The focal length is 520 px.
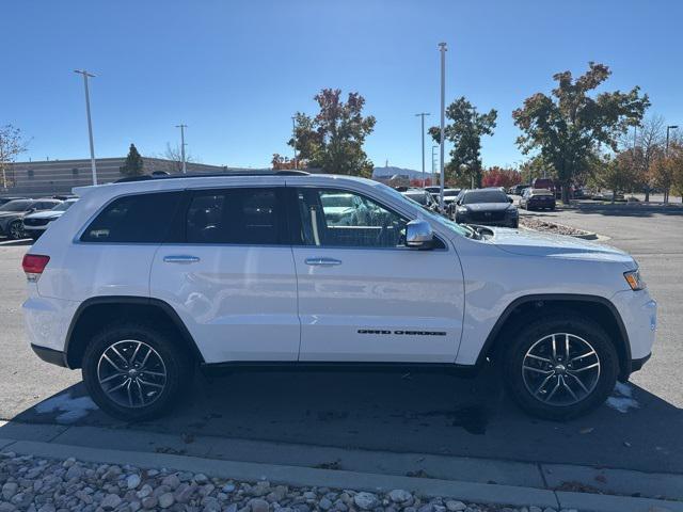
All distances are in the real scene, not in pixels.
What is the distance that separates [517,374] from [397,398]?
3.37ft

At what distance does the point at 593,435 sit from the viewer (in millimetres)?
3621

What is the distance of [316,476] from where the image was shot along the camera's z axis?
3080 millimetres

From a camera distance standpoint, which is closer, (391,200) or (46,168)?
(391,200)

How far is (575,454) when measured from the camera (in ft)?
11.1

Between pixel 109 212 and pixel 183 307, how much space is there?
977mm

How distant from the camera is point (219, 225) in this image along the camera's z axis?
3.87m

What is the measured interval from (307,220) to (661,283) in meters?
7.60

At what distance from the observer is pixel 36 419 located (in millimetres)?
4043

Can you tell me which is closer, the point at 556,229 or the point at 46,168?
the point at 556,229

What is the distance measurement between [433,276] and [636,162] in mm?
46991

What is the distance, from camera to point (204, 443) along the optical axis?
11.9 ft

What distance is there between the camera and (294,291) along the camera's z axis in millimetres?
3672

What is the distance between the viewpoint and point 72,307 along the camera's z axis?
151 inches

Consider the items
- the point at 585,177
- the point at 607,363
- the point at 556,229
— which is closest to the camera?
the point at 607,363

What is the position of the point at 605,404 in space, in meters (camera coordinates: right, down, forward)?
(2.08, 1.17, 4.08)

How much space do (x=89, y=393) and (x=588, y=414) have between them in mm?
3794

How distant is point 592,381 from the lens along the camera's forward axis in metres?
3.77

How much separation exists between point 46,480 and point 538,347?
333 centimetres

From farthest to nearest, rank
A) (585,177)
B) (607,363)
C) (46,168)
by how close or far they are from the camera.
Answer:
(46,168) → (585,177) → (607,363)

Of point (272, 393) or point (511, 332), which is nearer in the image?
point (511, 332)

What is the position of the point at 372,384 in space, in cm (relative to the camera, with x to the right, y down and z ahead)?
(28, 114, 460)

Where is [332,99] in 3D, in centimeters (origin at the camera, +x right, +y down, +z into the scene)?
(-81, -1404, 4647)
